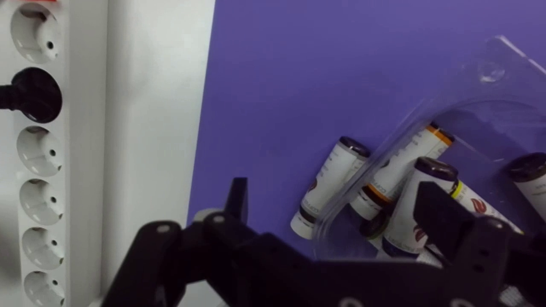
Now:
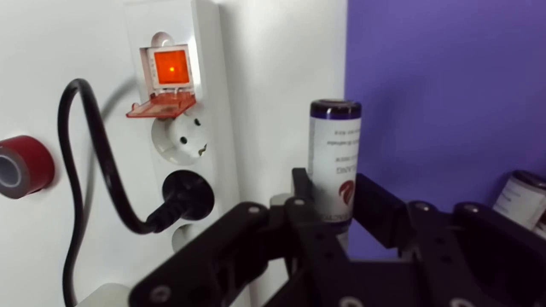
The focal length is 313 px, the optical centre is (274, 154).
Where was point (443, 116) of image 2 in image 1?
[290, 74]
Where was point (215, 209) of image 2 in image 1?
[62, 113]
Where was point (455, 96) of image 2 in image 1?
[301, 56]
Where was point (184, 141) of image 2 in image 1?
[50, 46]
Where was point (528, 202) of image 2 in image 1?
[338, 159]
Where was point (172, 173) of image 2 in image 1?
[26, 68]
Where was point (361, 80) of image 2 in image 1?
[225, 26]
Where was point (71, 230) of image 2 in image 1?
out of view
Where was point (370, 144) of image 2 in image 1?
[226, 89]
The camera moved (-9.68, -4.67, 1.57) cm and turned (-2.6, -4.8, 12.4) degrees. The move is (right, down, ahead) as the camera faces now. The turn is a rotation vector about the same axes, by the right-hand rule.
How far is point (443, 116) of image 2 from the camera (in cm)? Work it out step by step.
Same point in image 1: (290, 74)
Lens distortion: small
With the camera's turn undone = (290, 74) rotated by (2.6, 4.8, -12.4) degrees = (297, 54)
Parallax in x = 297 − 443 = -146 px
Pixels from centre = 297 − 274 = 23 px
Depth = (focal length × move right − pixels from centre × move ahead) / parallax = (313 × (-9.68) − 23 × 1.57) / (-146) = (-3029.84 − 36.11) / (-146) = -3065.95 / (-146) = 21.0 cm
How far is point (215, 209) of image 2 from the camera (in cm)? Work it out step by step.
Same point in image 1: (62, 113)
Lens distortion: small
With the camera's turn undone = (62, 113) rotated by (2.6, 4.8, -12.4) degrees = (92, 143)
Parallax in x = 92 − 215 = -123 px
Pixels from centre = 92 − 274 = -182 px
Depth = (focal length × move right − pixels from centre × move ahead) / parallax = (313 × (-9.68) − (-182) × 1.57) / (-123) = (-3029.84 − (-285.74)) / (-123) = -2744.1 / (-123) = 22.3 cm
